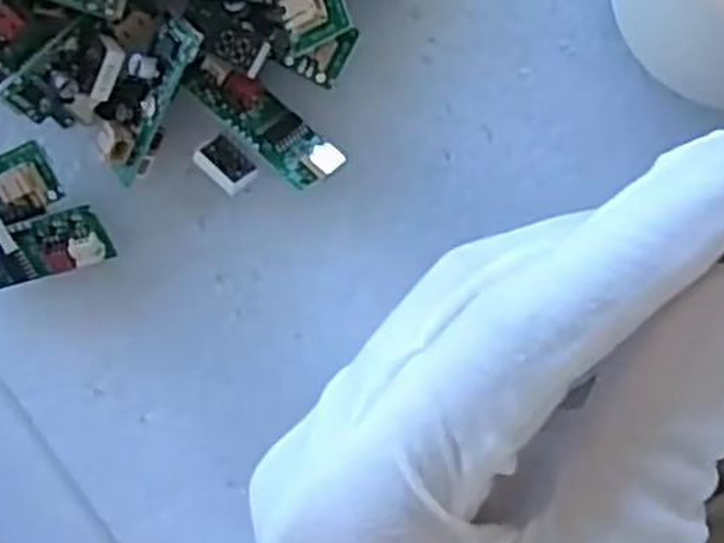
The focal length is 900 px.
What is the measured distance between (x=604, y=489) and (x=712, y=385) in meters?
0.023

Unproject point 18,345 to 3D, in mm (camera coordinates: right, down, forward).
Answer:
(-81, 17, 211)

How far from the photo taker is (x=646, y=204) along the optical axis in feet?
0.443

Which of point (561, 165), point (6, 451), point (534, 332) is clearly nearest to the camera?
point (534, 332)

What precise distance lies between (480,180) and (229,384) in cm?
7.4

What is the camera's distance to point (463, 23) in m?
0.192

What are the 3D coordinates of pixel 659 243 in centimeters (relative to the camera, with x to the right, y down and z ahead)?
(4.3, -0.4, 13.0)

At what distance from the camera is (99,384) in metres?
0.208

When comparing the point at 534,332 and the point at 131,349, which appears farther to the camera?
the point at 131,349

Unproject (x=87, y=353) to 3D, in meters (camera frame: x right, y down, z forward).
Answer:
(-0.064, 0.019, 0.208)

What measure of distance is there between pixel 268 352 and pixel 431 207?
5.0 centimetres

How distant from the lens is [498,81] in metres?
0.192

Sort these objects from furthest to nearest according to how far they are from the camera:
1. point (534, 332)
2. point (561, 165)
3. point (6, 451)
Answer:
point (6, 451), point (561, 165), point (534, 332)

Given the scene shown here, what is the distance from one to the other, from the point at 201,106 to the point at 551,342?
0.101 metres

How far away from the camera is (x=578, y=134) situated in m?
0.190

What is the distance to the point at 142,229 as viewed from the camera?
0.204 m

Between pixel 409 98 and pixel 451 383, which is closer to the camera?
pixel 451 383

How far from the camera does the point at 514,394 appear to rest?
13.1 centimetres

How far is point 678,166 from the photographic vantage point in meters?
0.138

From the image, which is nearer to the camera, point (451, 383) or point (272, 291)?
point (451, 383)

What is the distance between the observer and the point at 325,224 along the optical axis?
201 millimetres

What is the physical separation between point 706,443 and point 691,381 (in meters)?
0.010
